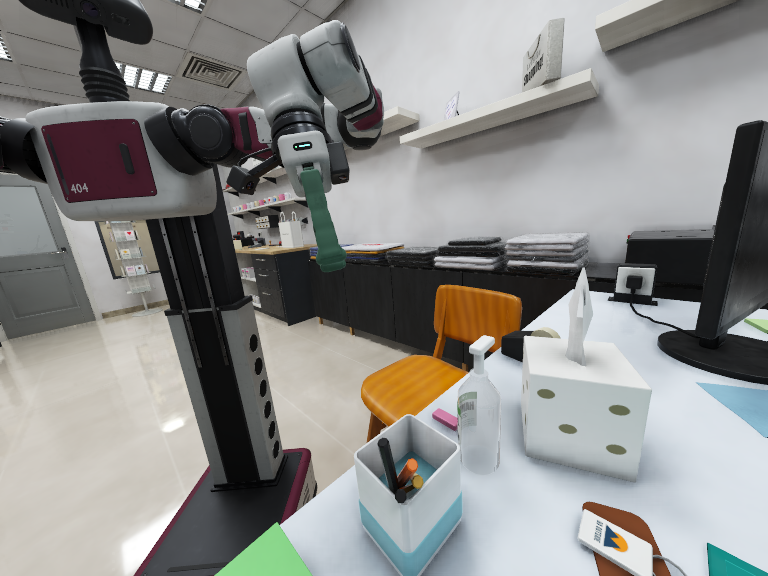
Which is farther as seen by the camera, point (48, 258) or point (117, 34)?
point (48, 258)

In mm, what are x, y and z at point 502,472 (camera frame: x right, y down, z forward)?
(150, 233, 343)

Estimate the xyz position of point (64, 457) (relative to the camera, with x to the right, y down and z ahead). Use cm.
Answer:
(-168.6, 89.4, 143.1)

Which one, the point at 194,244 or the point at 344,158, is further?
the point at 194,244

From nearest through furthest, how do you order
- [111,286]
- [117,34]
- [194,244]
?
[117,34] < [194,244] < [111,286]

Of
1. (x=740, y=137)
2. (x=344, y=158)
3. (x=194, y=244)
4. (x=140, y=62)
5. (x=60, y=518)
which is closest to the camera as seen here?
(x=344, y=158)

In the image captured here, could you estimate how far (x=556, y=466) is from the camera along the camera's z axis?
34.5 centimetres

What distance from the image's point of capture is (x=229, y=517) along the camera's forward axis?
819 millimetres

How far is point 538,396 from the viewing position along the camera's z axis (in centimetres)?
33.5

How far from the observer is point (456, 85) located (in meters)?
1.838

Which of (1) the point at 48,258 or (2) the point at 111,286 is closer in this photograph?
(1) the point at 48,258

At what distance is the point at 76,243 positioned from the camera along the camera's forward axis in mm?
3783

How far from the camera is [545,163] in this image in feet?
5.234

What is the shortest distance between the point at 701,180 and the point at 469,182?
111.5cm

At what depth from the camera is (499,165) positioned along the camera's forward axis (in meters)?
1.768

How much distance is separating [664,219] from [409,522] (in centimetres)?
181.0

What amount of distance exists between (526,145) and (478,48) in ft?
2.280

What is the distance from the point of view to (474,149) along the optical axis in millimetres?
1853

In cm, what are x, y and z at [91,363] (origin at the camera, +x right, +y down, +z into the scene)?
(-274.8, 70.9, 254.7)

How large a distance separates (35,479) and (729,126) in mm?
3512

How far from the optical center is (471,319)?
1193mm

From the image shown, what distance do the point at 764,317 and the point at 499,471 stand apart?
92.2 centimetres

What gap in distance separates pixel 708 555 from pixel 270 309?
3.471 metres
